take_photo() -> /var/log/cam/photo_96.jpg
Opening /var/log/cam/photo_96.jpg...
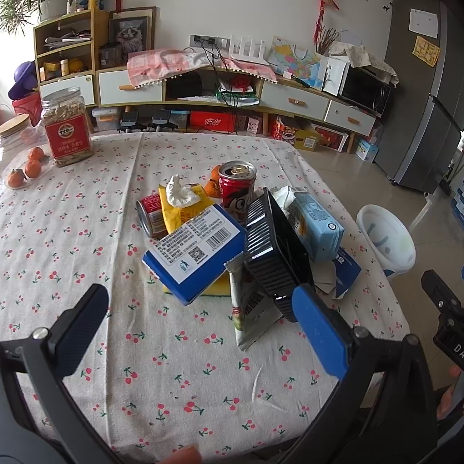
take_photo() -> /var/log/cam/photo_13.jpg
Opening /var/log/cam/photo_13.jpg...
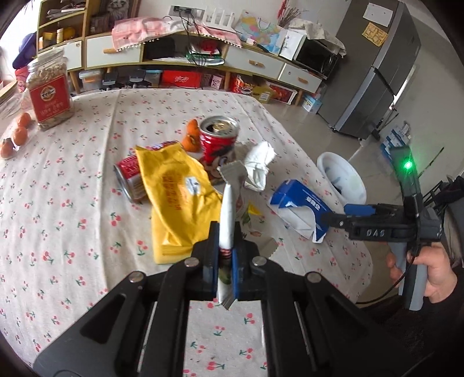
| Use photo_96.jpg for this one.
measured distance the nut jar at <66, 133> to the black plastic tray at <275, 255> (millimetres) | 409 |
